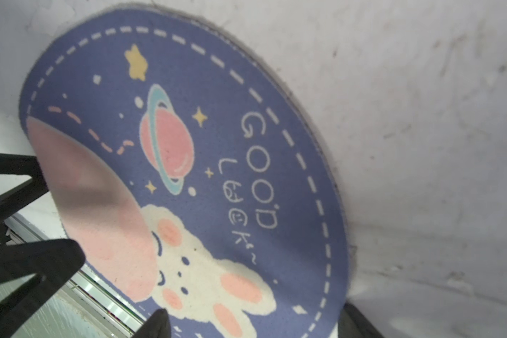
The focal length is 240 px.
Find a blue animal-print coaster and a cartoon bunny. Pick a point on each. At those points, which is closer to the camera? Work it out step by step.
Blue animal-print coaster: pixel (178, 154), depth ≈ 9.8 cm
Cartoon bunny: pixel (138, 244), depth ≈ 14.3 cm
Comparison: 9.8 < 14.3
Closer: blue animal-print coaster
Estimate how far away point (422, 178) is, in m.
0.067
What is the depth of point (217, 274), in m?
0.120
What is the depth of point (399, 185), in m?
0.070
